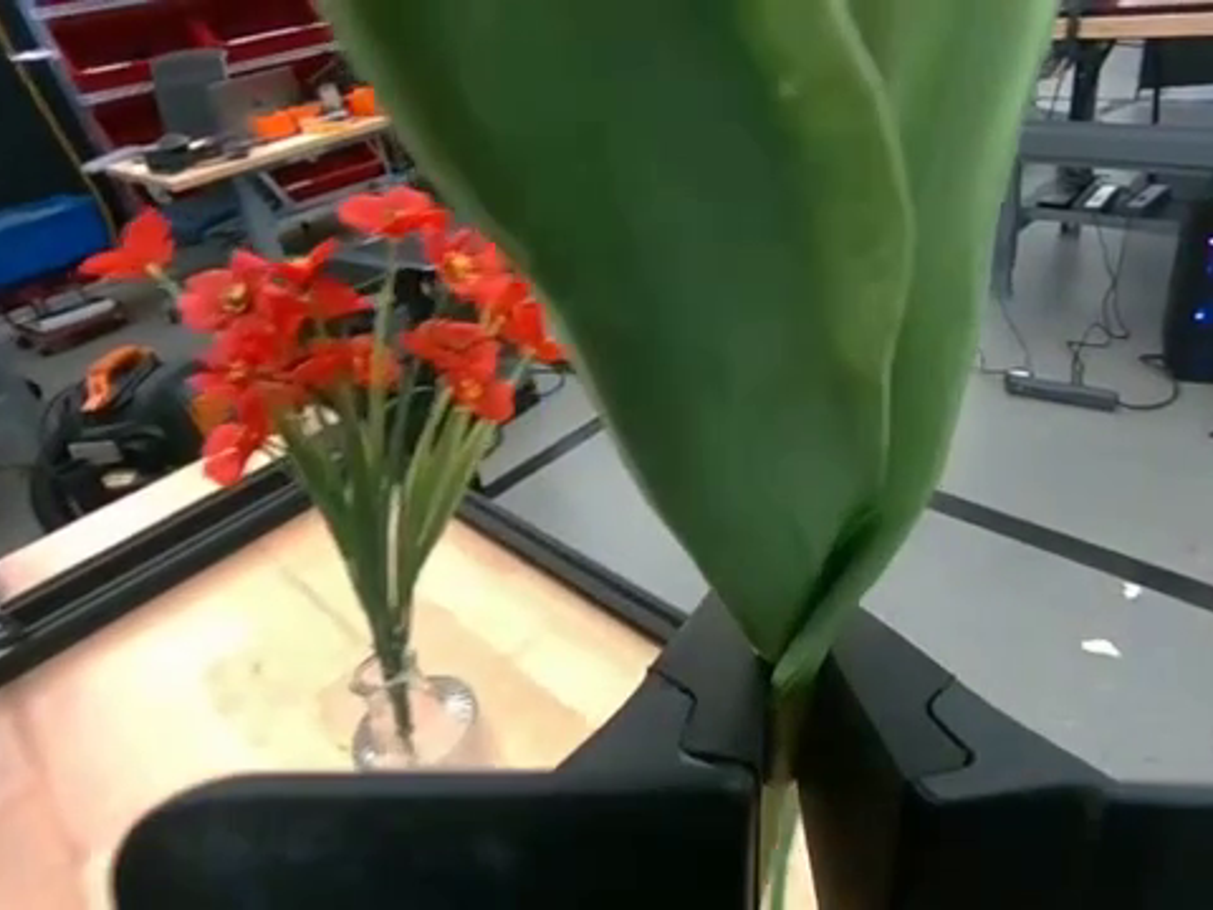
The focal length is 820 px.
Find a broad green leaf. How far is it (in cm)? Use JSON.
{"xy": [655, 137], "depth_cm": 6.1}
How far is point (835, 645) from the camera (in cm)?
8.2
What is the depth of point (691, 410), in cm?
7.0
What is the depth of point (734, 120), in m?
0.061
